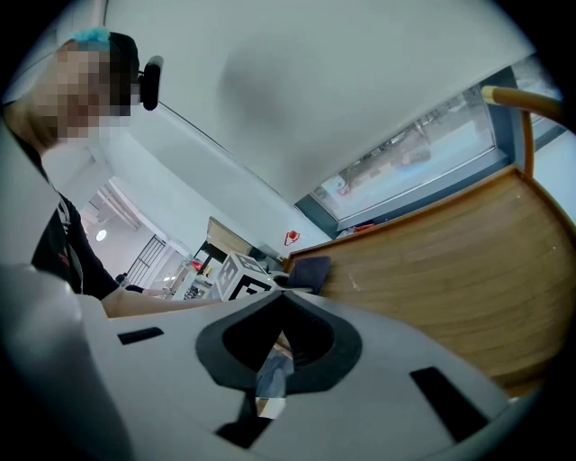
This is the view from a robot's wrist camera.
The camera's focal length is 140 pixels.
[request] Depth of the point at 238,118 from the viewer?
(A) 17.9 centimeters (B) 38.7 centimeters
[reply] (B) 38.7 centimeters
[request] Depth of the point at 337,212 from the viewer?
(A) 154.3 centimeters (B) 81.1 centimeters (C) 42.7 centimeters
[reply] (B) 81.1 centimeters
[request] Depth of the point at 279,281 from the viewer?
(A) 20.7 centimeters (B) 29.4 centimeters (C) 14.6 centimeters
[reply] (B) 29.4 centimeters
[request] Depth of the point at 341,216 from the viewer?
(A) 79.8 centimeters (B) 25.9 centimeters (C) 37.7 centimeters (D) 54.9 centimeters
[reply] (A) 79.8 centimeters
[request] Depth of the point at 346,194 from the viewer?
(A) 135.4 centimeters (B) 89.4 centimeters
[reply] (B) 89.4 centimeters
